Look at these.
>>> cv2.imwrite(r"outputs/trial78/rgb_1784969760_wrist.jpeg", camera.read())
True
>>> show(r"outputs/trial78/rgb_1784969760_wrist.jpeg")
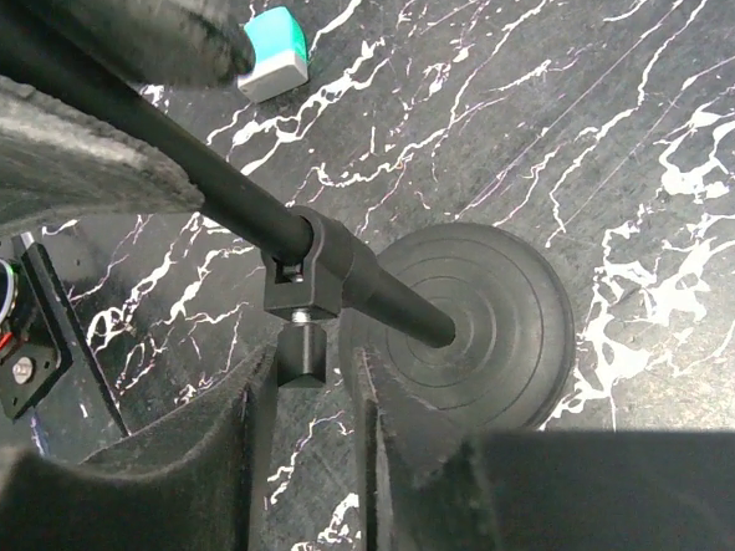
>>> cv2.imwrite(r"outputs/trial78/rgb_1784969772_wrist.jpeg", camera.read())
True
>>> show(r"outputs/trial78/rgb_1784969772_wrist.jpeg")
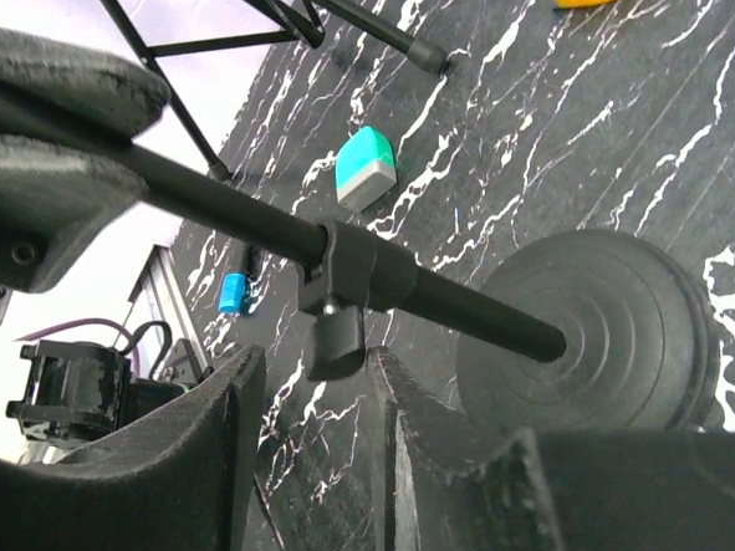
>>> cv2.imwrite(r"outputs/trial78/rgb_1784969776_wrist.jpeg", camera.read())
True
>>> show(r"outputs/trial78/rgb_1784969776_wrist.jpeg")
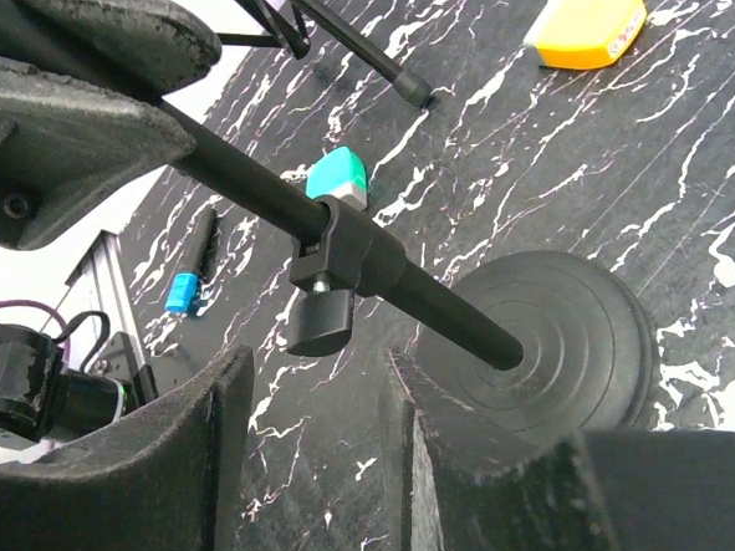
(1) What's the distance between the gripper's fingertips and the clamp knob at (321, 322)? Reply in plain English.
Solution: Straight-line range from the fingertips to the clamp knob at (321, 322): 11 mm.
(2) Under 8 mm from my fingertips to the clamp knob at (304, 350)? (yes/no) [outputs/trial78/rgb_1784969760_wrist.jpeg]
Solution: No
